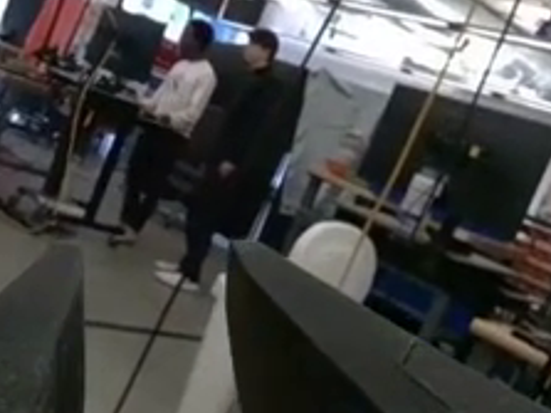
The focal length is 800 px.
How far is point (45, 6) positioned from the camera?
193.21 inches

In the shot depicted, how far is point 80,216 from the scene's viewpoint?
189.12 inches

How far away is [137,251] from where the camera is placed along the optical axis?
16.212 feet

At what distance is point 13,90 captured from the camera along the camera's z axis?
15.784ft

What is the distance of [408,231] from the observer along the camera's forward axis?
304.6 centimetres

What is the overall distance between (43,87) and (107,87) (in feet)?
1.363

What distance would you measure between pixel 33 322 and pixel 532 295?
124.91 inches

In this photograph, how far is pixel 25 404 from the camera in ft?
0.201

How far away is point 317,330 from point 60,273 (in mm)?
30

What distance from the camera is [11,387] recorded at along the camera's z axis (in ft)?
0.208

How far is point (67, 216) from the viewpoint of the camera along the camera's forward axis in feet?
15.567

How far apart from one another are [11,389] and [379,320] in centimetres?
3.9

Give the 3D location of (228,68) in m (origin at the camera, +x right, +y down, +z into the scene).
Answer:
(-0.283, -0.811, 4.694)

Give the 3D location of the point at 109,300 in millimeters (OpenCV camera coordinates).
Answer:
(-812, 461, 3883)

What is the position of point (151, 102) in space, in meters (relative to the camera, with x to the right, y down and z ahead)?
(-0.750, -0.627, 4.785)

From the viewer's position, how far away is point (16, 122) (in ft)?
15.774
